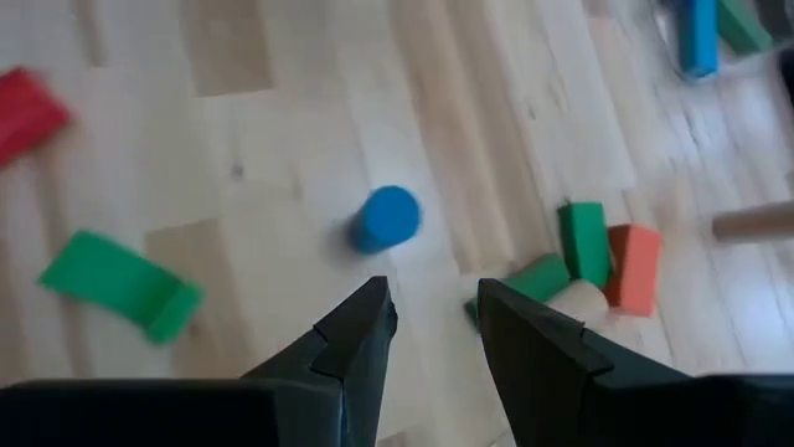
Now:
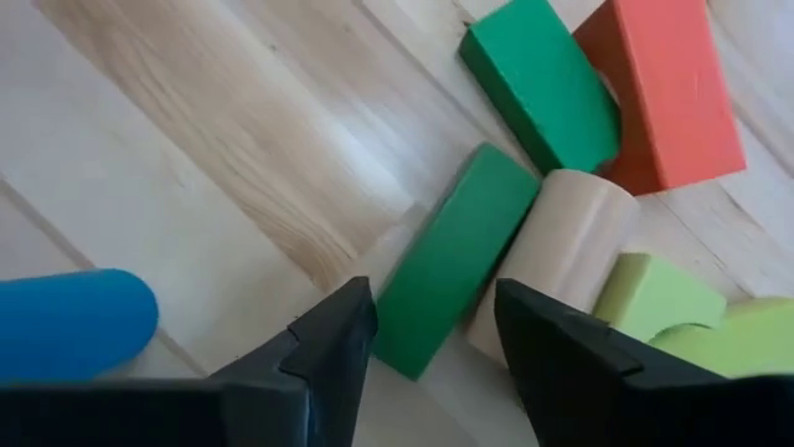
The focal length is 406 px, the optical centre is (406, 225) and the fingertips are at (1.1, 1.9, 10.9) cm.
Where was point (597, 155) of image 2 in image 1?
[597, 281]
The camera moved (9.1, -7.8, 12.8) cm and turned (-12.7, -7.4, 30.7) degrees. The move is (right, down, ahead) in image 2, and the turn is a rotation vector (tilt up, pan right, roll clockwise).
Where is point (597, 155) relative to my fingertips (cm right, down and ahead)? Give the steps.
Same point in image 1: (597, 281)
Lens distortion: small
Corrected for the turn = (597, 281) rotated by (12.7, 7.4, -30.7) degrees = (646, 65)
Shift in y = 65 - 155 = -90 px
Pixels from centre = 65 - 225 = -160 px
Depth = (focal length · move down - pixels from centre · move ahead) / shift = (406 · (-7.8) - (-160) · 12.8) / (-90) = (-3166.8 - (-2048)) / (-90) = -1118.8 / (-90) = 12.4 cm
Right of the camera = (x - centre x) · depth / focal length = (597 - 406) · 12.4 / 406 = 5.8 cm
Down from the camera = (y - centre y) · depth / focal length = (155 - 225) · 12.4 / 406 = -2.1 cm
From the fingertips = (right, down, depth) - fingertips = (5.8, -2.1, 12.4) - (1.1, 1.9, 10.9) = (4.7, -4.0, 1.5) cm
Would the fingertips close on that exact spot? no
